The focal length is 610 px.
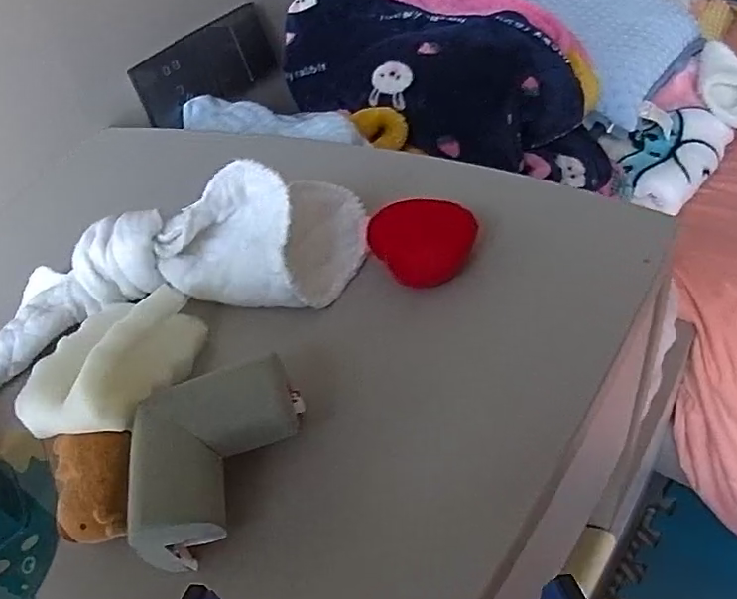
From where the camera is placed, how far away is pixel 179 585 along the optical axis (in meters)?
0.183

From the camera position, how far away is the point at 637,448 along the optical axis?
527mm

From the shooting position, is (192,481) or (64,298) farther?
(64,298)

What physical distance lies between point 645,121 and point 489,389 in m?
0.603

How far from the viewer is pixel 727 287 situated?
592 mm

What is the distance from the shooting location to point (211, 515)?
0.173 meters

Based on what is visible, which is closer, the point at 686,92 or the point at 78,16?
the point at 78,16

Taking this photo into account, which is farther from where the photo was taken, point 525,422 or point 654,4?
point 654,4

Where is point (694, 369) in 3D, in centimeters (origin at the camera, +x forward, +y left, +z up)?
(62.8, -37.5, -6.5)

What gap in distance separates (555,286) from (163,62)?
1.550 ft

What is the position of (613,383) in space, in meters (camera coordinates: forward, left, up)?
(0.223, -0.096, -0.030)

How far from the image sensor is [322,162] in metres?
0.363

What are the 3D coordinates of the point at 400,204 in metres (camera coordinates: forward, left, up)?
(0.271, -0.014, 0.043)

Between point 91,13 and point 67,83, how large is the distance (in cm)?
7.0

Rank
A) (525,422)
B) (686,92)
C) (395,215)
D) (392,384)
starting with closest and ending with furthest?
(525,422)
(392,384)
(395,215)
(686,92)

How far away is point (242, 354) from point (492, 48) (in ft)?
1.226

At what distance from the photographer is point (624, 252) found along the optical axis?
0.834ft

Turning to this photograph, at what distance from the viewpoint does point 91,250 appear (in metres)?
0.274

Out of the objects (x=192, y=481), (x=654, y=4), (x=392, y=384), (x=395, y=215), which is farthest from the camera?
(x=654, y=4)

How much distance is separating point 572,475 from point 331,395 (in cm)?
9.5

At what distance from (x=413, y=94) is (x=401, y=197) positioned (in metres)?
0.231

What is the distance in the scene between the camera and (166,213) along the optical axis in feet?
1.199

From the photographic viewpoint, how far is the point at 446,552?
0.174 metres
